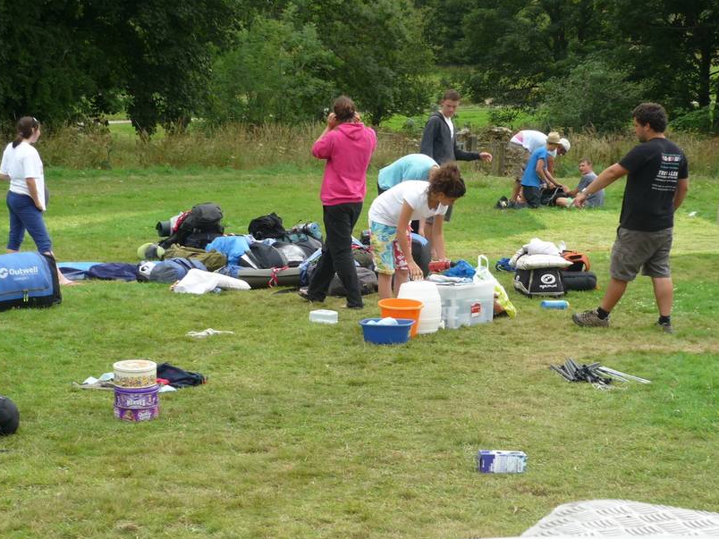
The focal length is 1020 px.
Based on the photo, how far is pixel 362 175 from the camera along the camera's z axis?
934 cm

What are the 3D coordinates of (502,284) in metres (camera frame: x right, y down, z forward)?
(1.53, 0.16, 10.92)

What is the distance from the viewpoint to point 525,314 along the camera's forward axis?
31.2 ft

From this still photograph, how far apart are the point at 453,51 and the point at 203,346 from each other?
56.0 m

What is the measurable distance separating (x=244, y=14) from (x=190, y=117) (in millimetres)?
4017

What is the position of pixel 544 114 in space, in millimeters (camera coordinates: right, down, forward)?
(7115, -5960, 39128)

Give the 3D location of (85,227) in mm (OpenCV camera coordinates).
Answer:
(-4029, -618, 14956)

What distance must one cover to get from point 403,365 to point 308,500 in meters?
2.79

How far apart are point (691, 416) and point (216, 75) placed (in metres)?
29.8

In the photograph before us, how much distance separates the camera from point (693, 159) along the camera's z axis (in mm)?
23811

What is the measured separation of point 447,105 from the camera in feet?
38.2

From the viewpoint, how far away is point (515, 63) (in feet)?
180

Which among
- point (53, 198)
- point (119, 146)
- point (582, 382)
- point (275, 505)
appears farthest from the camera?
point (119, 146)

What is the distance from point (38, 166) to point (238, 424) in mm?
5200

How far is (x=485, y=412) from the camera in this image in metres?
6.39

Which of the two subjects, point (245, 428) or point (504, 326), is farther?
point (504, 326)

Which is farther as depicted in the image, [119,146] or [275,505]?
[119,146]

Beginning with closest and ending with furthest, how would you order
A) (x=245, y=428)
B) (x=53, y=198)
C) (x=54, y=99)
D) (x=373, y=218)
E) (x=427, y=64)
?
(x=245, y=428), (x=373, y=218), (x=53, y=198), (x=54, y=99), (x=427, y=64)

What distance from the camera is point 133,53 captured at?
31096 mm

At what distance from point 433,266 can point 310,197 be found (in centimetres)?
867

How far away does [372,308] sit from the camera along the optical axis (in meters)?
9.51

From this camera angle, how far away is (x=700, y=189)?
68.3 ft

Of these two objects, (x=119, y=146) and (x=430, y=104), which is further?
(x=430, y=104)
